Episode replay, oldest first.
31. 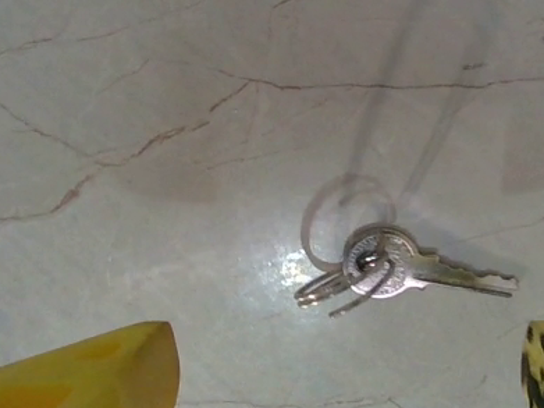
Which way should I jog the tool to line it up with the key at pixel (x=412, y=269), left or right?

Should be right.

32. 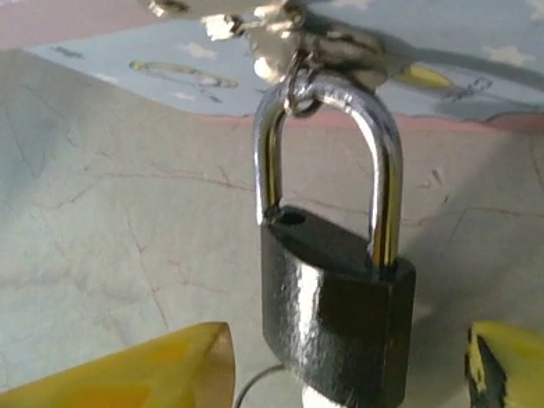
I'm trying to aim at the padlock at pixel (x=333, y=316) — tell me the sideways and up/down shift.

Correction is 0.3 cm left and 1.0 cm up.

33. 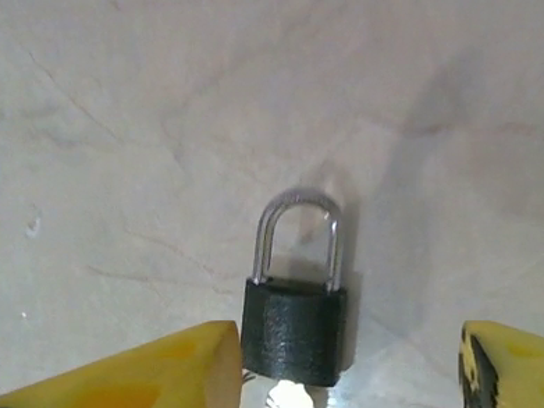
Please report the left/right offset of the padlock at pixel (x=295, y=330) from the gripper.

My estimate is 1.5 cm left.

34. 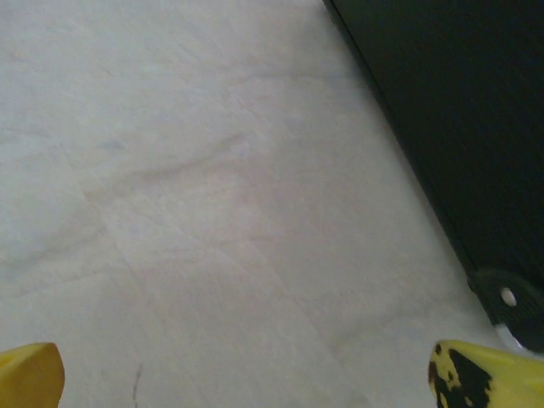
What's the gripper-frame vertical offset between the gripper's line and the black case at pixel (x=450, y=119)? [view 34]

4.0 cm up relative to the gripper axis.

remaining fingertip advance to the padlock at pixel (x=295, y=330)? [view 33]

Something like 5.4 cm.

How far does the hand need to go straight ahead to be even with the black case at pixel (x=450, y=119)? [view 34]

10.8 cm from the fingertips.

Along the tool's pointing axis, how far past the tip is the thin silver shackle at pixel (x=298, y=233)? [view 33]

7.8 cm along the approach axis.

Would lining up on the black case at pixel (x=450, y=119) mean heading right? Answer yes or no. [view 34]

Yes

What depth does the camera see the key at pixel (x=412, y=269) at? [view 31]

12.1 cm or so.

